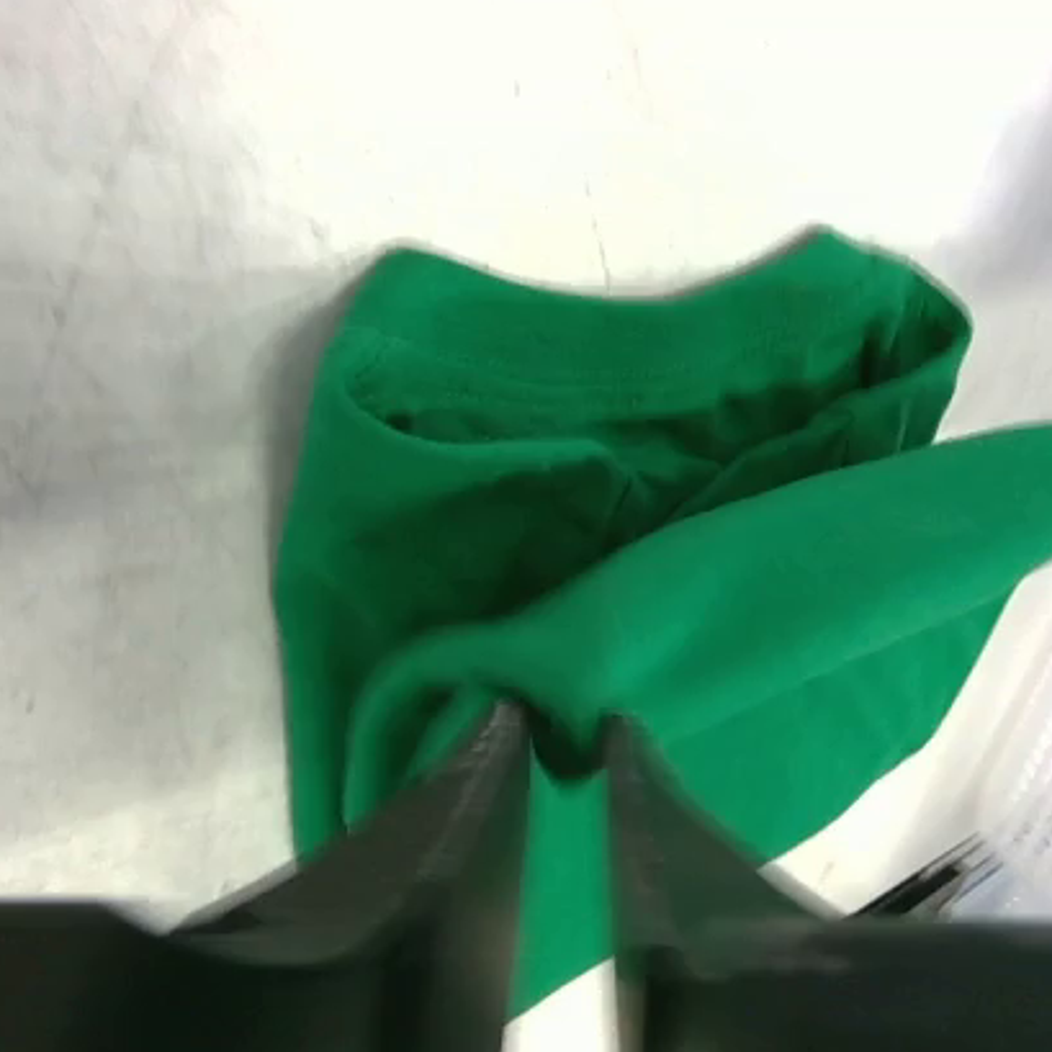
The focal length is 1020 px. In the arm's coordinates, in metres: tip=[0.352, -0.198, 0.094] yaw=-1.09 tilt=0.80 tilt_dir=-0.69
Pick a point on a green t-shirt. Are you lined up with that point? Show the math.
Green t-shirt: pixel (760, 605)
Going straight down, the gripper lands at: (315, 547)
Gap right in the picture: about 0.063 m
Gap up in the picture: about -0.014 m
Picture right, in the arm's axes = (cos(yaw), sin(yaw)) = (cos(-1.09), sin(-1.09)) = (0.462, -0.887)
Picture up, in the arm's axes = (-sin(yaw), cos(yaw)) = (0.887, 0.462)
Move = gap right * picture right + gap up * picture up = 0.063 * (0.462, -0.887) + (-0.014) * (0.887, 0.462) = (0.017, -0.062) m
Target = tip + move = (0.352, -0.198) + (0.017, -0.062) = (0.369, -0.260) m
Distance to move = sqrt(0.017^2 + (-0.062)^2) = 0.064 m
Lined up (within 0.02 m)? 0.064 >= 0.02, so no
